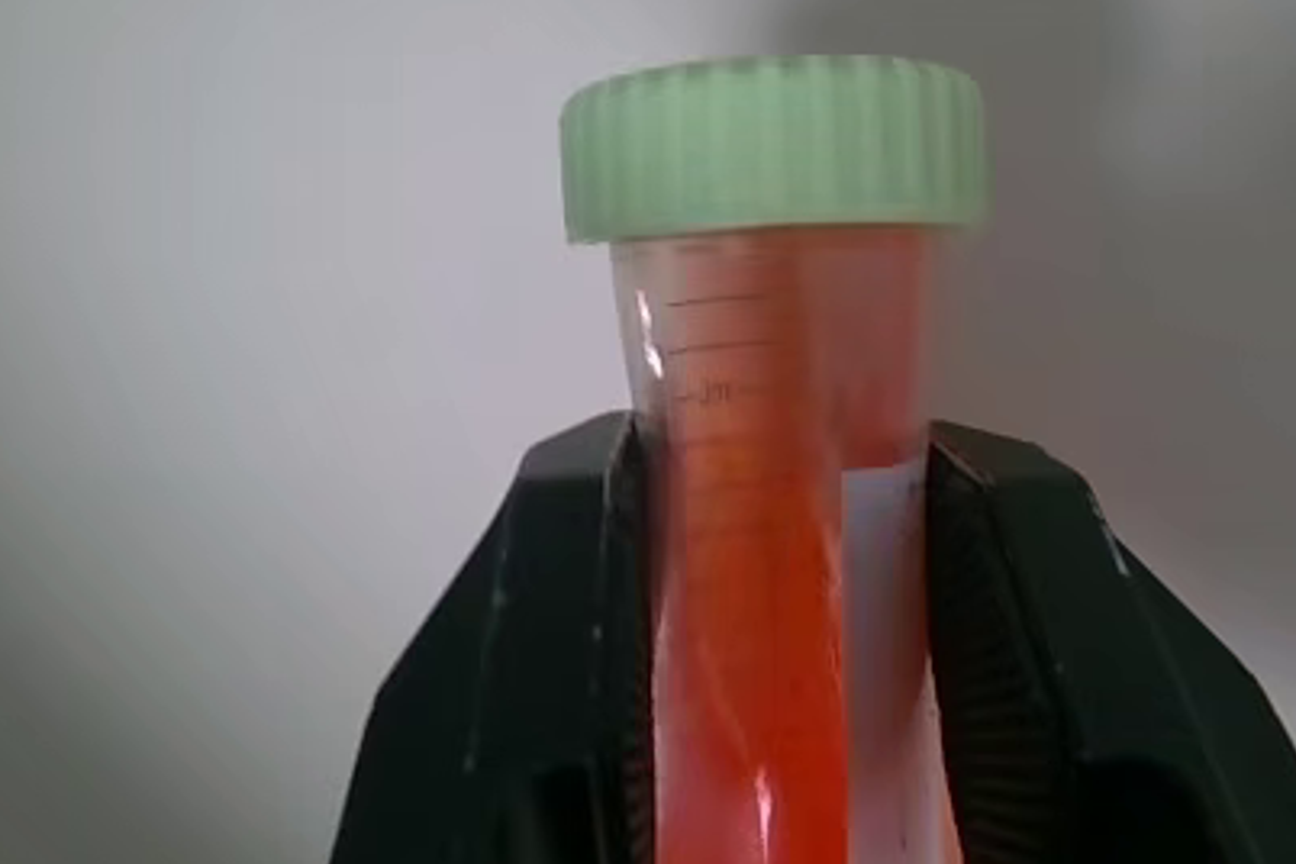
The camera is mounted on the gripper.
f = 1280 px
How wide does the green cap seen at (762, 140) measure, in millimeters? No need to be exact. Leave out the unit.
11
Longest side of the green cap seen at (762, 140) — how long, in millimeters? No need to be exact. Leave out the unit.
30
